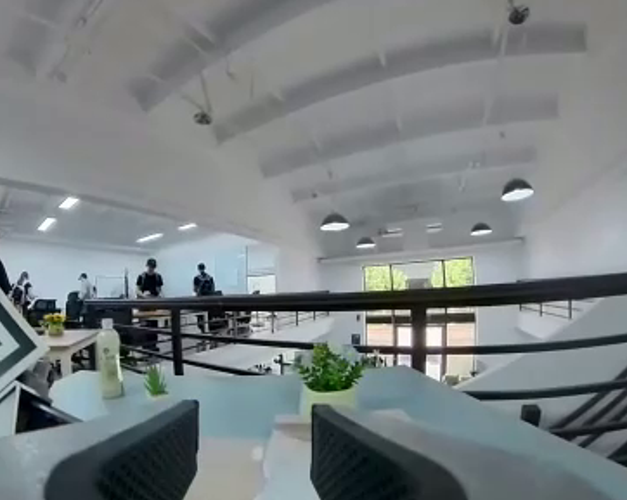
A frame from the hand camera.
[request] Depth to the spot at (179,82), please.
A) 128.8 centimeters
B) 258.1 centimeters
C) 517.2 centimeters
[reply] B) 258.1 centimeters
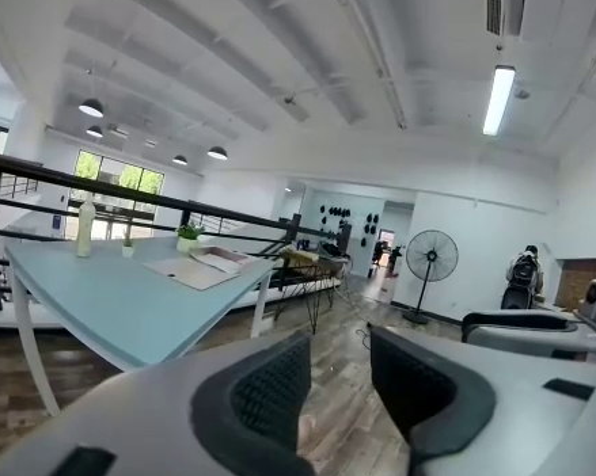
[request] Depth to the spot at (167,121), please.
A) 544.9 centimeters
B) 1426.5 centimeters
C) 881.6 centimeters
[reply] A) 544.9 centimeters
